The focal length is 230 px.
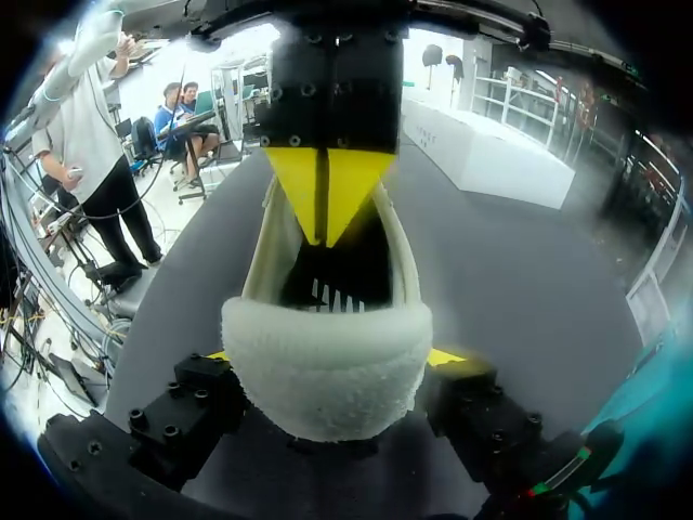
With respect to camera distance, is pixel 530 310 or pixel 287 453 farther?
pixel 530 310

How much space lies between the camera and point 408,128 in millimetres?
505

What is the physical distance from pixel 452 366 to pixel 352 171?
0.247 ft

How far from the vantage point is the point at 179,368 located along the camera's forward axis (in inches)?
2.29

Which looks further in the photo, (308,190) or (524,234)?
(524,234)

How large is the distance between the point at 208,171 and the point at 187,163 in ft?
1.514

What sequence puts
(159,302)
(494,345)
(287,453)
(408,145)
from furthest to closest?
(408,145), (159,302), (494,345), (287,453)

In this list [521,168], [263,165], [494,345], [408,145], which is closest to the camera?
[494,345]

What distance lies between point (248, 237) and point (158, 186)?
313.8cm

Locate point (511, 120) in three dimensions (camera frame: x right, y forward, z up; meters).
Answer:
(2.891, 2.449, 2.356)

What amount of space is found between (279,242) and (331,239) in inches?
1.39

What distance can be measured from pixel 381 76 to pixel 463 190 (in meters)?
0.319

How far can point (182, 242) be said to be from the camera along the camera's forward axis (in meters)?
0.226

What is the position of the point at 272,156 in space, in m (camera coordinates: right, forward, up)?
(-0.023, 0.069, 0.035)

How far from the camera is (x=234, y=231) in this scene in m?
0.235

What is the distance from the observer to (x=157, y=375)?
0.117 metres

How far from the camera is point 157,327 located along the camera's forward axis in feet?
0.481

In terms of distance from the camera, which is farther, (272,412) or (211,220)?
(211,220)

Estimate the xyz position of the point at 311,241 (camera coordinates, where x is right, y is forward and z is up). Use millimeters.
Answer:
(-11, 86, 8)

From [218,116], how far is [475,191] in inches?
84.27

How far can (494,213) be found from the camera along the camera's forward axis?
26.7cm

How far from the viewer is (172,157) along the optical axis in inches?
65.86

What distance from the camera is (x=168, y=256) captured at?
0.688 ft
